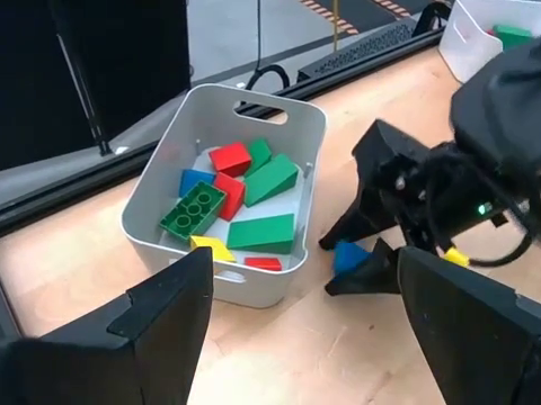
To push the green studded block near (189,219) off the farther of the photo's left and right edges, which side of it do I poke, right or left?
Left.
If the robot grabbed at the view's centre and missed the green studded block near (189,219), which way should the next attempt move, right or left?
Left.
